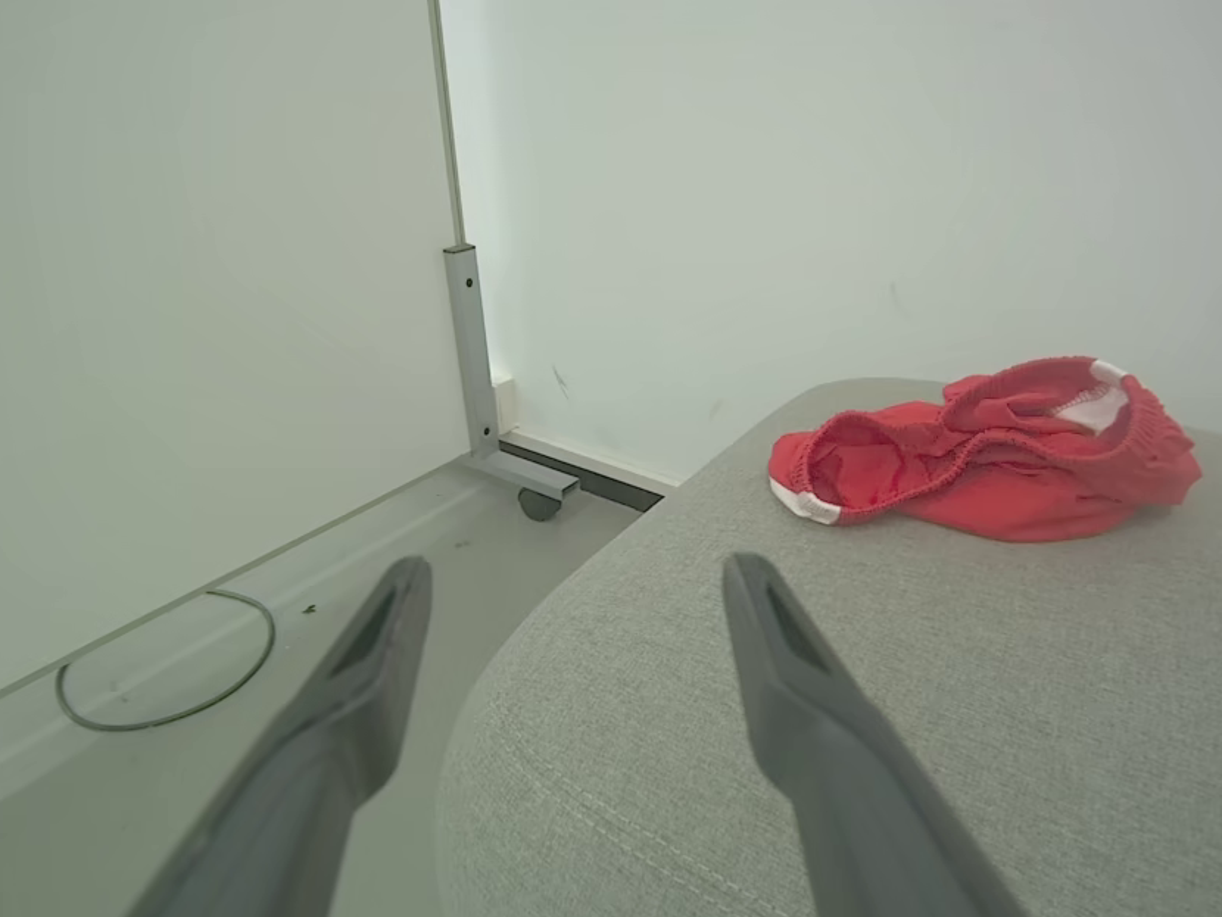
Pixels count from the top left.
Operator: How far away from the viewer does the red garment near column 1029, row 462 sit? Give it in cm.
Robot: I'd estimate 35.7 cm.
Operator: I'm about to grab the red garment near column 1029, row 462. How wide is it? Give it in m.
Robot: roughly 0.085 m
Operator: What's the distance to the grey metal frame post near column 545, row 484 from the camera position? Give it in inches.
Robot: I'd estimate 42.6 in.
